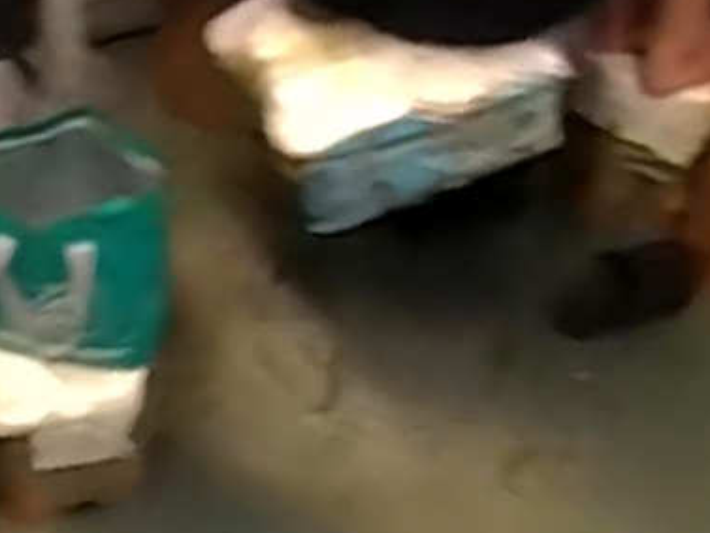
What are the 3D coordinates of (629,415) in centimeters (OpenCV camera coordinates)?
(39.8, 21.6, 204.6)

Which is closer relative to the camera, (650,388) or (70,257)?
(70,257)

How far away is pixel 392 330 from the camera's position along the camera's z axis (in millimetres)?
2160

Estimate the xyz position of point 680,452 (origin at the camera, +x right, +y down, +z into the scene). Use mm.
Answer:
(455, 262, 1982)

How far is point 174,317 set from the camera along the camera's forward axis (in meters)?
2.236

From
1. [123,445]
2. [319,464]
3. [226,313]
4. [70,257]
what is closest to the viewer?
[70,257]

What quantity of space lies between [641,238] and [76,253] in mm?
1141

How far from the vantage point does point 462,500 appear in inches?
78.09

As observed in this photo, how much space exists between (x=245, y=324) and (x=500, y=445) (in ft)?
1.427

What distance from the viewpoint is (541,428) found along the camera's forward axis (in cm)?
205.1

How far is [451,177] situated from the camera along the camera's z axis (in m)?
1.676

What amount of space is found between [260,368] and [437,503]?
338 mm

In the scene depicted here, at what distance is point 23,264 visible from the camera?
154.2 cm

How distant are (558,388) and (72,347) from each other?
31.89 inches

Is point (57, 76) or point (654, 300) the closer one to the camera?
point (57, 76)

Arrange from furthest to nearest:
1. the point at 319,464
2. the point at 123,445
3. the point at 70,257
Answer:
the point at 319,464
the point at 123,445
the point at 70,257

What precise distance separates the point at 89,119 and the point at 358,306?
0.644 m

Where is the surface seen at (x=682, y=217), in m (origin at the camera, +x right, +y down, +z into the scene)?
(0.533, -0.079, 2.319)

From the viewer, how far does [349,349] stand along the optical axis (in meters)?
2.120

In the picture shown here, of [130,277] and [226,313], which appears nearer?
[130,277]

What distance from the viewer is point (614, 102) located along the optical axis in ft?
7.392

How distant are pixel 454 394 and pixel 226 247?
0.439 meters

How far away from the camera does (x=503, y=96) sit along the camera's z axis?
1617mm
